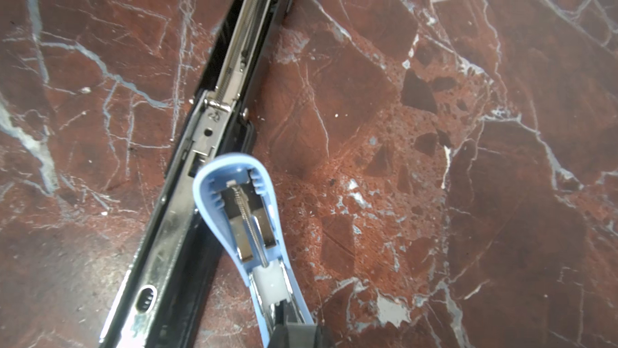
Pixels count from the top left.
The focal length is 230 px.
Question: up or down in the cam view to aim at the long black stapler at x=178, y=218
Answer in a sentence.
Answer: Shift up, then it points at the long black stapler at x=178, y=218.

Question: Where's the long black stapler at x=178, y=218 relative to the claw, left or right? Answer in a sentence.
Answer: I'd say left.

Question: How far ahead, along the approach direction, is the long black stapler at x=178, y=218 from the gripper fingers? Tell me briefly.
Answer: Approx. 2.6 centimeters.

